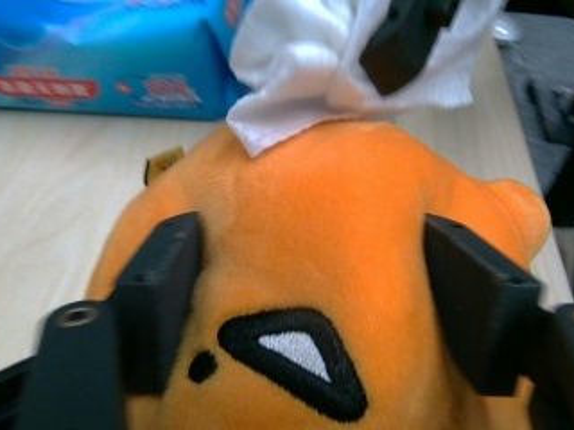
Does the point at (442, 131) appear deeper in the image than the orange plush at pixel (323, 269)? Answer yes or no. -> Yes.
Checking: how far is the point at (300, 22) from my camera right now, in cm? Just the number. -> 8.9
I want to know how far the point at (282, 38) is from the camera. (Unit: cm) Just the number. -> 9.2
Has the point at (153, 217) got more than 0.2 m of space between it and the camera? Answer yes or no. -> No.
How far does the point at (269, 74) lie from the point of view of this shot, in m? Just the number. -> 0.097
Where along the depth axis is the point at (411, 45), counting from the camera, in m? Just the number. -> 0.096
